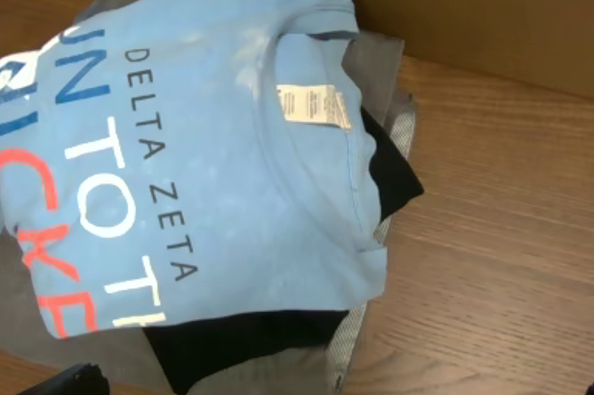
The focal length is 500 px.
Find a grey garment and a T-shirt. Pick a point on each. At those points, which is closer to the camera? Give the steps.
Grey garment: at (273, 386), depth ≈ 33.5 cm
T-shirt: at (190, 204), depth ≈ 29.4 cm
Comparison: 29.4 < 33.5
Answer: T-shirt
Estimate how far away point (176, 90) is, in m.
0.30
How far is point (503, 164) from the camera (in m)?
0.43
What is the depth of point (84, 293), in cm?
29.8
